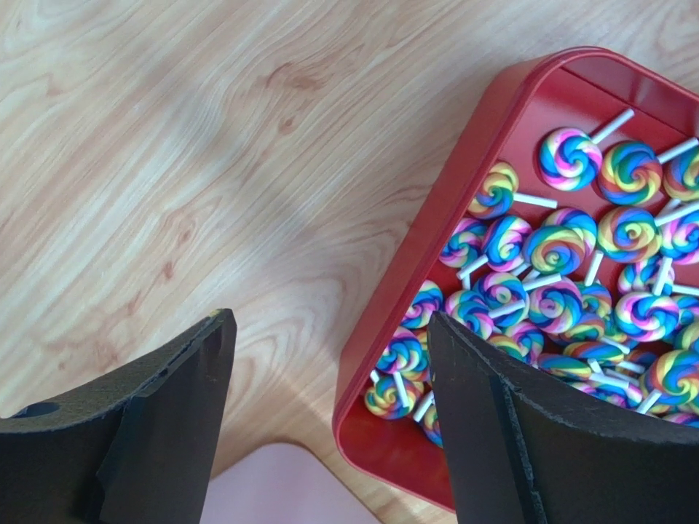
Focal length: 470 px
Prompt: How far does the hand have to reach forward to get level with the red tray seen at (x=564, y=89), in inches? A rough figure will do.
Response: That'd be 4 in.

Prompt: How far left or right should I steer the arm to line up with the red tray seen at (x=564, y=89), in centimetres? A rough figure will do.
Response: Probably 10 cm right.

